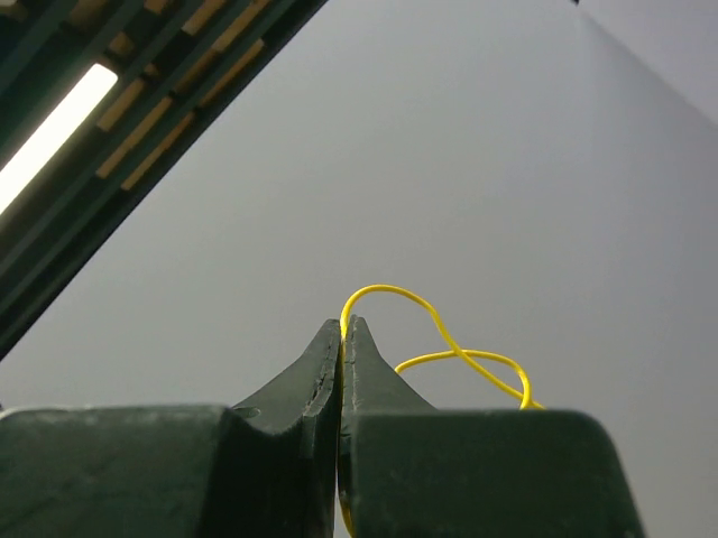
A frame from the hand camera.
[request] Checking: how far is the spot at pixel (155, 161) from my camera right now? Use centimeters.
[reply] approx. 201.6 centimeters
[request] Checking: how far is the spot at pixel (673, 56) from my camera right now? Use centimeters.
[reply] approx. 52.7 centimeters
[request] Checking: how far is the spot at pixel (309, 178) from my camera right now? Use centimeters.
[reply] approx. 68.8 centimeters
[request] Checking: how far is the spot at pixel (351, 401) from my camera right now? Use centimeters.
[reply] approx. 8.1 centimeters
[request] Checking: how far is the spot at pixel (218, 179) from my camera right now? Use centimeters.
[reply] approx. 73.5 centimeters
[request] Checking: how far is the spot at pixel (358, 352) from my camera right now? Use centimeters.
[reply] approx. 11.0 centimeters
